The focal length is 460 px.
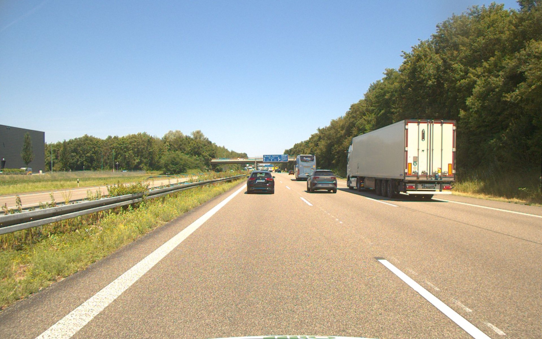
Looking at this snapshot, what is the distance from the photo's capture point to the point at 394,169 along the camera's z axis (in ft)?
82.1

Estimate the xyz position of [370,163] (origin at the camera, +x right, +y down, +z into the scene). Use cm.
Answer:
(635, -17, 3039)

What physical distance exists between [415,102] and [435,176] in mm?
29388

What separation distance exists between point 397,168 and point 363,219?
10599 millimetres

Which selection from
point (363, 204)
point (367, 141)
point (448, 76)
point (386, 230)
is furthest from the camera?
point (448, 76)

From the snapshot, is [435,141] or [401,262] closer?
[401,262]

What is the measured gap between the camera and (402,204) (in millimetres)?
20559

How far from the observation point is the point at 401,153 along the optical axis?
23.6 m

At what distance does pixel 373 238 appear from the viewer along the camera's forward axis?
1037cm

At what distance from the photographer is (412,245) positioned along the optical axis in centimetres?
940

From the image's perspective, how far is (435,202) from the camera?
22.3 metres

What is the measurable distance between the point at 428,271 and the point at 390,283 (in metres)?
1.14

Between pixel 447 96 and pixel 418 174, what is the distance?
1079 inches

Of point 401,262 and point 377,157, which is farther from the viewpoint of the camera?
point 377,157

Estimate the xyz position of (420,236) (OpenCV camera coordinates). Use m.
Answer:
(3.43, 1.55, 10.75)

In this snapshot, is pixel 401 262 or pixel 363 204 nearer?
pixel 401 262

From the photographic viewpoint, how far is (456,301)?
17.6 ft

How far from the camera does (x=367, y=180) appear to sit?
32558 mm

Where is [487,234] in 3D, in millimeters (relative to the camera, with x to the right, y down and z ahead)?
(5124, 1572, 11037)

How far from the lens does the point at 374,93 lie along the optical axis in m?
66.2

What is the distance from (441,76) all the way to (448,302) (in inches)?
1689

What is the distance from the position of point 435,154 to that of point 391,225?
34.7 feet

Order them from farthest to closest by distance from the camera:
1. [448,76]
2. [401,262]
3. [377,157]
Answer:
[448,76], [377,157], [401,262]
